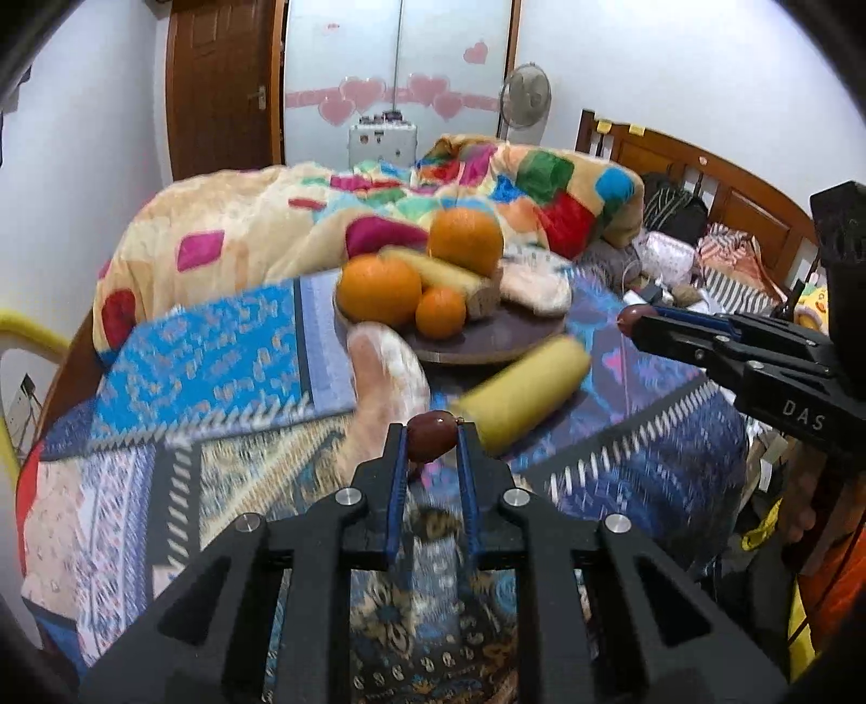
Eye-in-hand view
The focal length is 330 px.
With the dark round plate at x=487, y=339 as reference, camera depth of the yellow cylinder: closer.
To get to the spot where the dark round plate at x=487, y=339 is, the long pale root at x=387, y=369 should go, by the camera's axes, 0.065 meters right, 0.018 meters up and 0.069 meters forward.
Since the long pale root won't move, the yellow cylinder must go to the left in the image to meet it.
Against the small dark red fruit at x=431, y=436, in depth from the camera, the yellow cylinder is farther.
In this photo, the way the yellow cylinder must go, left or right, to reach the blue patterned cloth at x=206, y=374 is left.
